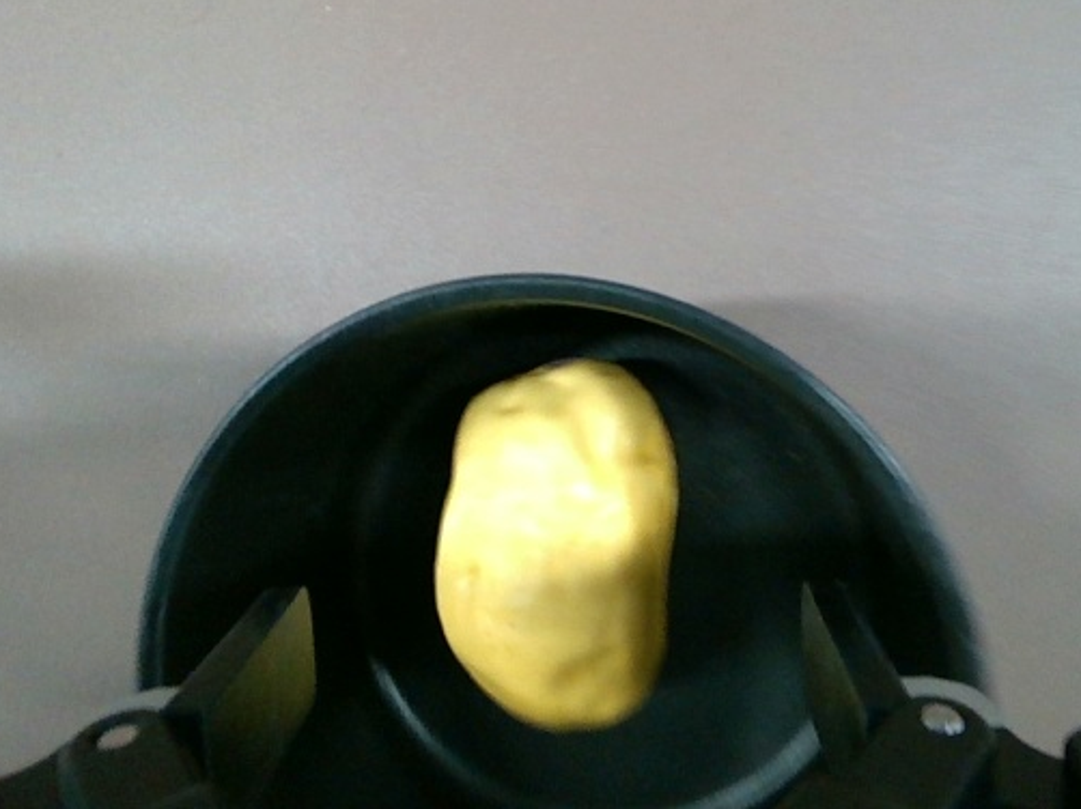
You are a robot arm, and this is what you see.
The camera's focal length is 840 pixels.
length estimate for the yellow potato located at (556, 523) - 7.9 cm
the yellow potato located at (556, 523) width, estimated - 5.1 cm
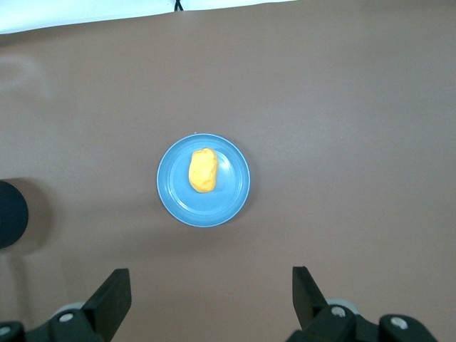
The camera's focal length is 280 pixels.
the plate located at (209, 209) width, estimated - 19.7 cm
